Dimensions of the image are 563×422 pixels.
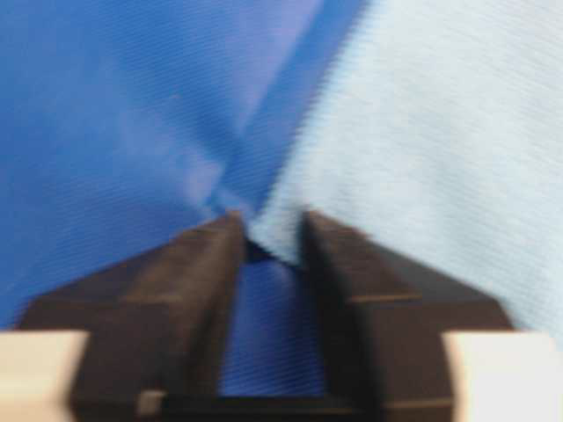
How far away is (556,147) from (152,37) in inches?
4.69

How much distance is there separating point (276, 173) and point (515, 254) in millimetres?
68

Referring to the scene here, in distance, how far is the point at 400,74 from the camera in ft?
0.528

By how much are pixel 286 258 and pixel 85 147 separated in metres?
0.065

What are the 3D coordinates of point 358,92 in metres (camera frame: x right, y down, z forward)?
(0.025, -0.033, 0.160)

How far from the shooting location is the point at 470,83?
160 mm

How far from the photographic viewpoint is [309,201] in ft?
0.516

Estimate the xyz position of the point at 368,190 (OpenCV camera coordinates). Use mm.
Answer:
(27, -5, 155)

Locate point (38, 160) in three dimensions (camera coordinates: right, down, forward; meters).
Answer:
(-0.066, -0.013, 0.158)

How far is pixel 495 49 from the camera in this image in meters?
0.161

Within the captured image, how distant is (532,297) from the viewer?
148 millimetres

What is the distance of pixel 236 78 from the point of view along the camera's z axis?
16.1cm

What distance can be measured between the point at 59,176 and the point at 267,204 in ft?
0.194

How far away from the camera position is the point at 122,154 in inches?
6.19

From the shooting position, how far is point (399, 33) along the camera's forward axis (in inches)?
6.41

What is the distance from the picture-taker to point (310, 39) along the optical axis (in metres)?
0.165

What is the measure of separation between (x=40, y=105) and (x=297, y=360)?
102 mm
